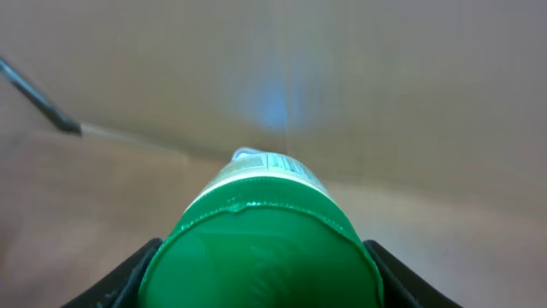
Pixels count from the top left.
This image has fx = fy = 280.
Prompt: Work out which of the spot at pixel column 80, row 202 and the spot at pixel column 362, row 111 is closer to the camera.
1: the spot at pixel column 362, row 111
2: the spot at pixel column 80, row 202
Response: 1

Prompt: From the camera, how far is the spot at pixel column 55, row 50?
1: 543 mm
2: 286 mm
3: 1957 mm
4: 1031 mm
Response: 1

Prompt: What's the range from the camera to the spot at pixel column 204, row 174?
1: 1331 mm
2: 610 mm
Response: 2

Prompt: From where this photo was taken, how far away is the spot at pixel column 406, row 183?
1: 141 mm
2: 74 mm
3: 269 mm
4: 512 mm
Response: 4

